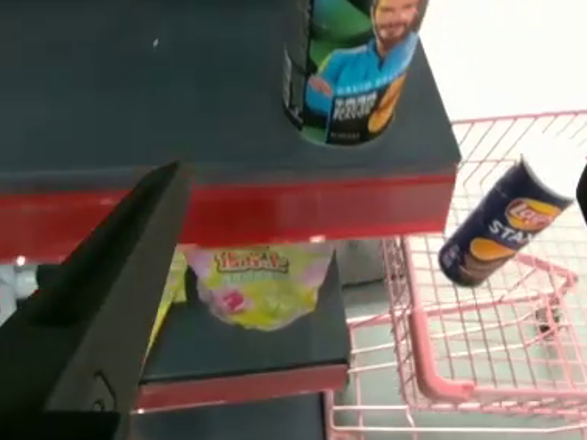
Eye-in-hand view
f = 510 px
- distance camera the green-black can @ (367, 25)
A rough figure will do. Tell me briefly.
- Estimated at 20 centimeters.
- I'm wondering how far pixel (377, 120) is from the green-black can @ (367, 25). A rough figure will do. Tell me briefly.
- Around 6 centimeters, point to point.
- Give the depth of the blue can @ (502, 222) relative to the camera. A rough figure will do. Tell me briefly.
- Estimated at 49 centimeters.
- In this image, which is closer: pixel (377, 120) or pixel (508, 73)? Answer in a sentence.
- Pixel (377, 120) is the nearer one.
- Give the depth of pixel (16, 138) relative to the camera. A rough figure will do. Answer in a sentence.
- The depth is 28 centimeters.
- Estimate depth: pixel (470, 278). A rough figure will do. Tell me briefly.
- Roughly 57 centimeters.
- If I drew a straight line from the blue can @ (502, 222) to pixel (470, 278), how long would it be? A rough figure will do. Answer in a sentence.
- It comes to 10 centimeters.
